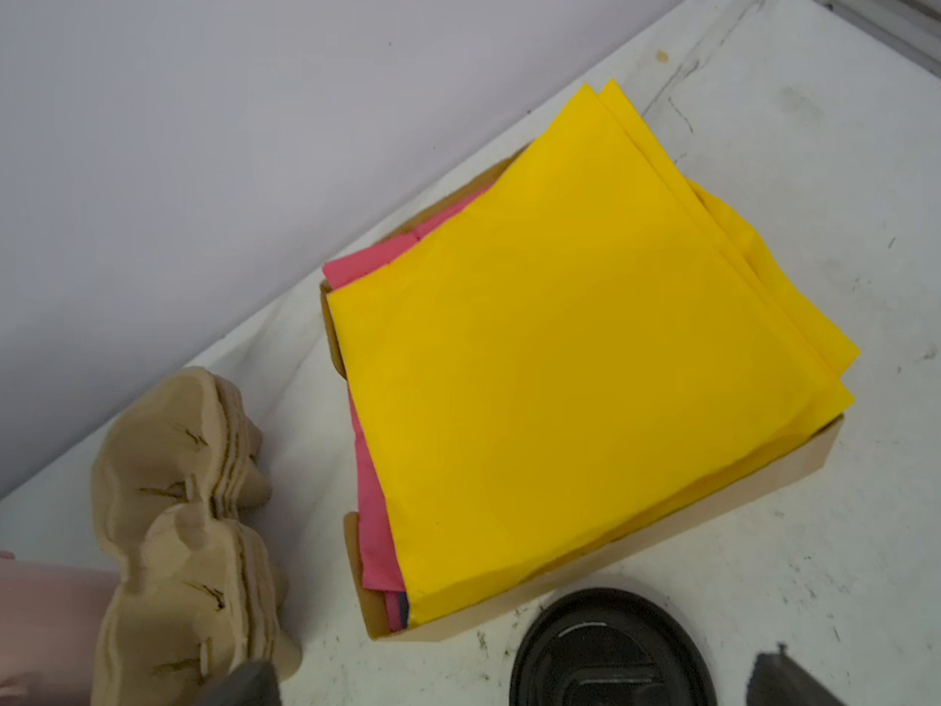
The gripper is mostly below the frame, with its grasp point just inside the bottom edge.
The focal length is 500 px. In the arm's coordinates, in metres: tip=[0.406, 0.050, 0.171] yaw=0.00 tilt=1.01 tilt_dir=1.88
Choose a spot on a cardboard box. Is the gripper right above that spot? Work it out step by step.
Cardboard box: pixel (807, 458)
Where the gripper would land: (648, 674)
Error right in the picture ≈ 0.075 m
Error up in the picture ≈ 0.071 m
Picture right, in the arm's axes = (cos(yaw), sin(yaw)) = (cos(0.00), sin(0.00)) = (1.000, 0.000)
Picture up, in the arm's axes = (-sin(yaw), cos(yaw)) = (0.000, 1.000)
Move = error right × picture right + error up × picture up = 0.075 × (1.000, 0.000) + 0.071 × (0.000, 1.000) = (0.075, 0.071) m
Target = tip + move = (0.406, 0.050) + (0.075, 0.071) = (0.481, 0.121) m
Length of the move = √(0.075² + 0.071²) = 0.103 m
Lined up (within 0.02 m)? 0.103 ≥ 0.02, so no
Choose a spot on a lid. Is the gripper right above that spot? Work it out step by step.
Lid: pixel (613, 694)
Where the gripper would land: (648, 674)
Error right in the picture ≈ -0.015 m
Error up in the picture ≈ -0.007 m
Picture right, in the arm's axes = (cos(yaw), sin(yaw)) = (cos(0.00), sin(0.00)) = (1.000, 0.000)
Picture up, in the arm's axes = (-sin(yaw), cos(yaw)) = (0.000, 1.000)
Move = error right × picture right + error up × picture up = -0.015 × (1.000, 0.000) + (-0.007) × (0.000, 1.000) = (-0.015, -0.007) m
Target = tip + move = (0.406, 0.050) + (-0.015, -0.007) = (0.391, 0.043) m
Length of the move = √((-0.015)² + (-0.007)²) = 0.017 m
Lined up (within 0.02 m)? 0.017 < 0.02, so yes
